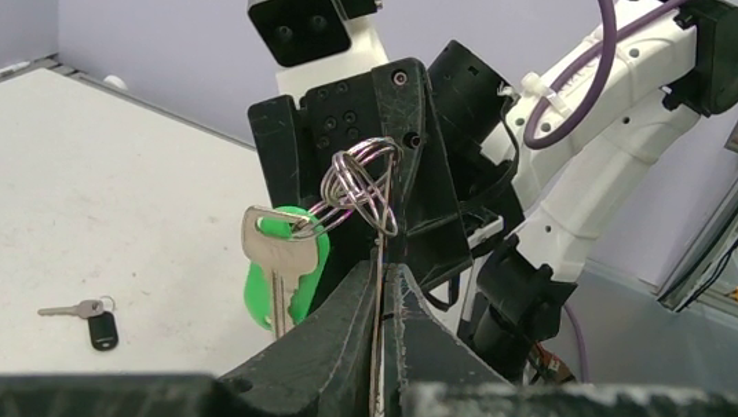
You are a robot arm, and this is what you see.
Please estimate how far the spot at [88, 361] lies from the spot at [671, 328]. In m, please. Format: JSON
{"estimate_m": 0.719}

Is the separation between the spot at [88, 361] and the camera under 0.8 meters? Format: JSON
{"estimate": true}

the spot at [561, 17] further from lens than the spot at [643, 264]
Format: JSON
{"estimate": false}

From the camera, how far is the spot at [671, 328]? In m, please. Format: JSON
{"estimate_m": 0.805}

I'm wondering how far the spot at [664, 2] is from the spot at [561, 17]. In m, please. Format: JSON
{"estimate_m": 0.314}

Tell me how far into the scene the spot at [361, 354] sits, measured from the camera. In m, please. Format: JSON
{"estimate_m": 0.096}

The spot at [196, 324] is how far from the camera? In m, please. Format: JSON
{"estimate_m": 0.589}

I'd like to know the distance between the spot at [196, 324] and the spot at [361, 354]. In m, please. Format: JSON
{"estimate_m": 0.528}

